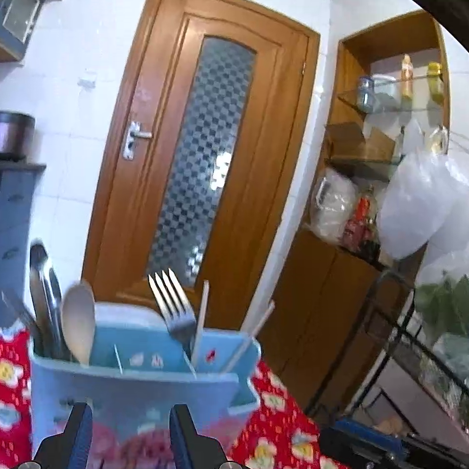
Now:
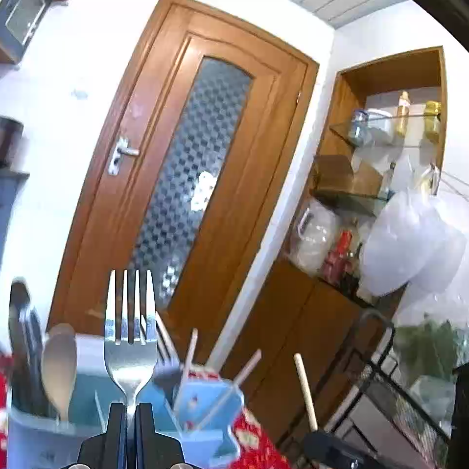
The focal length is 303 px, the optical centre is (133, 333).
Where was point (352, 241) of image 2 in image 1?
[370, 207]
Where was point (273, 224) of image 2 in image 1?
[292, 196]
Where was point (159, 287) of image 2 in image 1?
[184, 266]
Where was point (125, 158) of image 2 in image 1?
[138, 141]
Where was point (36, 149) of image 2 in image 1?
[50, 141]
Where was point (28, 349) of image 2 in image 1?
[48, 304]
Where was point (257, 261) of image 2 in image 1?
[279, 234]
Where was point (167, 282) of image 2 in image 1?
[192, 261]
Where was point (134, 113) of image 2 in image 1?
[143, 97]
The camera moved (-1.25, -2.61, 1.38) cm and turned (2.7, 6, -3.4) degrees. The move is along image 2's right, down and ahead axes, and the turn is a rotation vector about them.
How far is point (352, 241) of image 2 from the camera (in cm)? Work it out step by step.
Match in image 1: (370, 207)
Lens distortion: too large to triangulate
Depth by eye ≈ 87.1 cm
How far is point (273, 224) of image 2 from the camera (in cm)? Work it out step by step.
Match in image 1: (292, 196)
Lens distortion: too large to triangulate
Depth by eye ≈ 130.1 cm
